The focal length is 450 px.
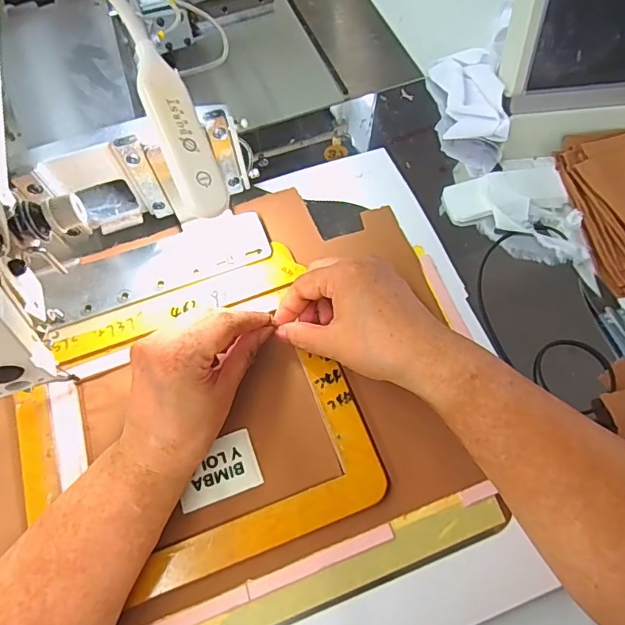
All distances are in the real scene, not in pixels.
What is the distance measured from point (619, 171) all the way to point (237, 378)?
0.38 metres

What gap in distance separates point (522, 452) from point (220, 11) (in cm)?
49.4

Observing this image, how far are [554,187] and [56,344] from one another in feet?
1.49

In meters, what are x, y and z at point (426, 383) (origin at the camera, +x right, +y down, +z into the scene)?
(0.069, 0.043, 0.272)

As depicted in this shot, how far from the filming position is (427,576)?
29.1 cm

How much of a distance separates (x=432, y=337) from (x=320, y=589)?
17.8 cm

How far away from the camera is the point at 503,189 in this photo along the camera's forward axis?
402 millimetres

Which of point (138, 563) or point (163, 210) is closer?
point (138, 563)

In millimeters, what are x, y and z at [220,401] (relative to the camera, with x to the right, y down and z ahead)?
(-62, 59, 300)

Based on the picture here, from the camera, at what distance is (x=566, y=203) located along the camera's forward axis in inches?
16.48

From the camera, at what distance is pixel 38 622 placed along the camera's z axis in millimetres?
235

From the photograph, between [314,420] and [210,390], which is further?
[314,420]

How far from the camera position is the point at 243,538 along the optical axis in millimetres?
298

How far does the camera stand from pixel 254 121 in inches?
18.45

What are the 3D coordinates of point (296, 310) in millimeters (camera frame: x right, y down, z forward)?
(-12, -2, 334)

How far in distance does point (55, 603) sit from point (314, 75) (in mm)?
503

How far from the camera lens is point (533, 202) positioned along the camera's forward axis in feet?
1.34

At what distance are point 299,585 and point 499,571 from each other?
0.13m

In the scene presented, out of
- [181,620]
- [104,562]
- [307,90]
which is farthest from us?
[307,90]

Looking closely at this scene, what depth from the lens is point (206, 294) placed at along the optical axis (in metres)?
0.37

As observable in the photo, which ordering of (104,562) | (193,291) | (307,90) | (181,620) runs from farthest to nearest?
1. (307,90)
2. (193,291)
3. (181,620)
4. (104,562)

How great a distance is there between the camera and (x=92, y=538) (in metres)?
0.25

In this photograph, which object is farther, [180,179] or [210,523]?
[210,523]
